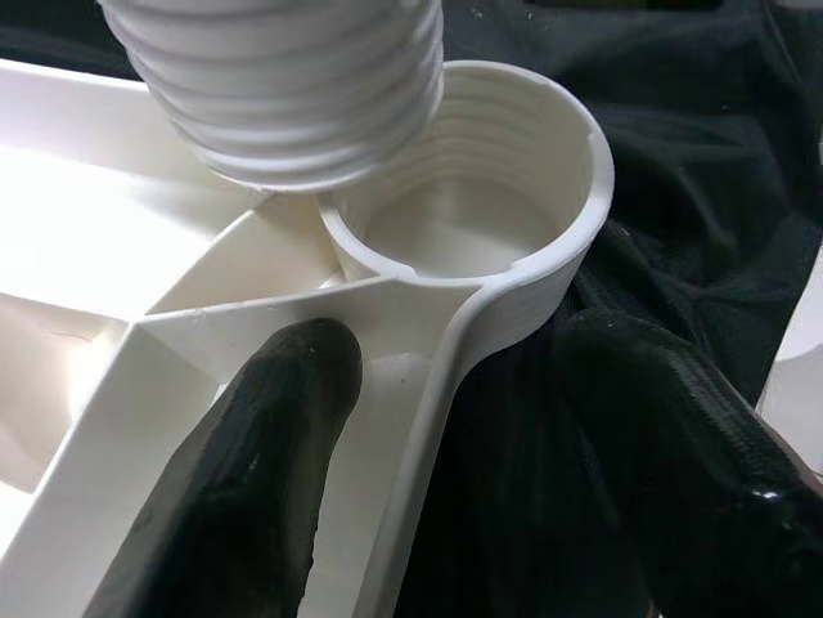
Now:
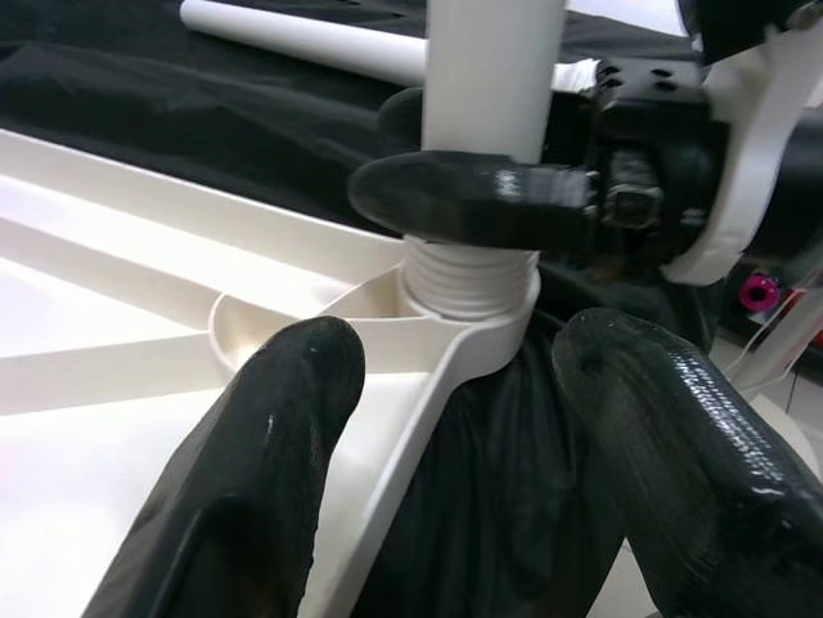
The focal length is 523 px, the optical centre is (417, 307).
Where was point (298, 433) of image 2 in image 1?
on the gripper
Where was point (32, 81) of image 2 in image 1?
out of view
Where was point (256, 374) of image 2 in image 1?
on the gripper
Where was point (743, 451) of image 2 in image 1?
on the gripper
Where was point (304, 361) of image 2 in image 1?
on the gripper
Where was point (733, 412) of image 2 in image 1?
on the gripper
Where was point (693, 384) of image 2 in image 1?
on the gripper
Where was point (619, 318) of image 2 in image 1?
on the gripper
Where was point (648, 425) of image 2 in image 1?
on the gripper
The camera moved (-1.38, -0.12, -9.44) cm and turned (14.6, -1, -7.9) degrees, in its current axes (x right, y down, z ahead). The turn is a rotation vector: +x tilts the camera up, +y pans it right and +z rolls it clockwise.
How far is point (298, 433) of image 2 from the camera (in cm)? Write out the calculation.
Same point in image 1: it moves with the camera, so can't triangulate
Depth by eye ≈ 6.7 cm
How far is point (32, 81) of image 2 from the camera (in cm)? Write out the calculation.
Same point in image 1: out of view, so can't triangulate
Depth by eye ≈ 32.0 cm
